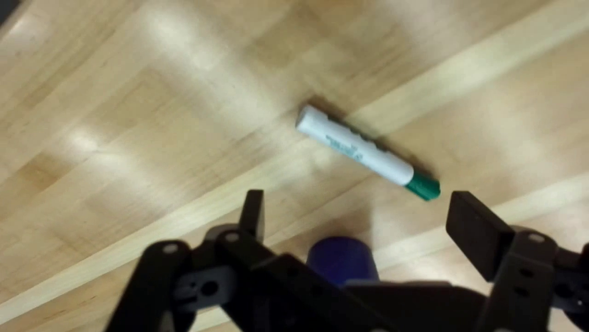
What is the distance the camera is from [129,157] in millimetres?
275

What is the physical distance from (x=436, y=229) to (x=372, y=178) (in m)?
0.080

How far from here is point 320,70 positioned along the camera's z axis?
8.76 inches

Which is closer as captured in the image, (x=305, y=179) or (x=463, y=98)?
(x=463, y=98)

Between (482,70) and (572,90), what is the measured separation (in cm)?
6.1

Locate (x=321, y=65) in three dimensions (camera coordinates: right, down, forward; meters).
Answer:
(0.017, -0.066, 0.221)

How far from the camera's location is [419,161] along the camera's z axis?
257 mm

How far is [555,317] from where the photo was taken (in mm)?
351

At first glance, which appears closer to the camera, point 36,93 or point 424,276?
point 36,93

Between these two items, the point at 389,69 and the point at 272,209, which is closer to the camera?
the point at 389,69

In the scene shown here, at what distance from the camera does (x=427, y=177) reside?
0.844 feet

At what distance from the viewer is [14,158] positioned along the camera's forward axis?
0.936 ft

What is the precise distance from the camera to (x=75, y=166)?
11.22 inches

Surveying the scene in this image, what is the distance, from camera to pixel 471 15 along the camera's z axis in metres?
0.198

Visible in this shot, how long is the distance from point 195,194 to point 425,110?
19.6cm

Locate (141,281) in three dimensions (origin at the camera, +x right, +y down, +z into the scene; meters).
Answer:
(-0.042, 0.031, 0.092)

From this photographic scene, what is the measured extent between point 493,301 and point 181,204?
0.266 m

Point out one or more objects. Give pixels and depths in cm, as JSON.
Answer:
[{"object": "cup", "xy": [341, 260], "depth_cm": 27.9}, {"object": "marker", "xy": [367, 154], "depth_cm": 23.8}]
